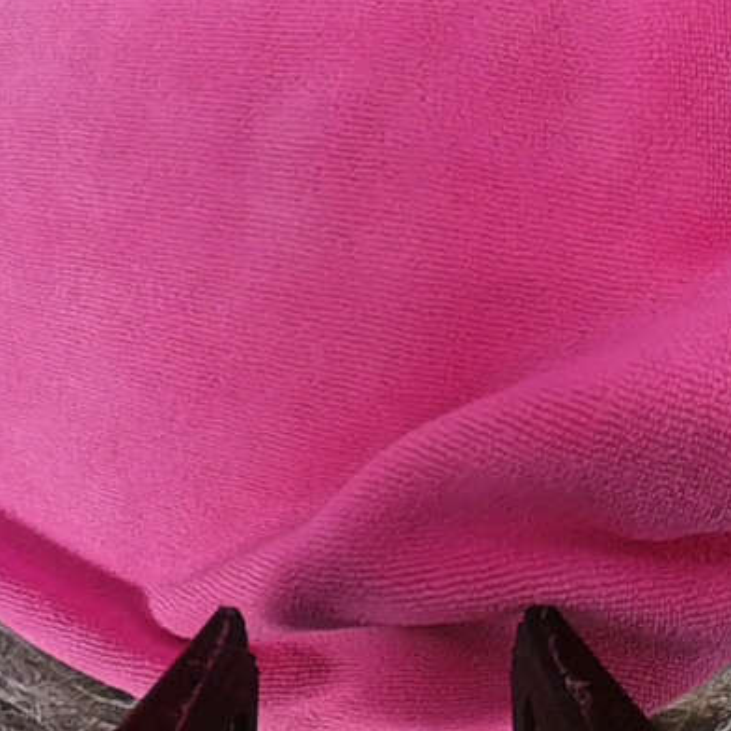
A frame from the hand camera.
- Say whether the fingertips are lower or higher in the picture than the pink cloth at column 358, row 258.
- lower
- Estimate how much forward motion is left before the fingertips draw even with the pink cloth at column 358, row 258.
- approximately 40 mm
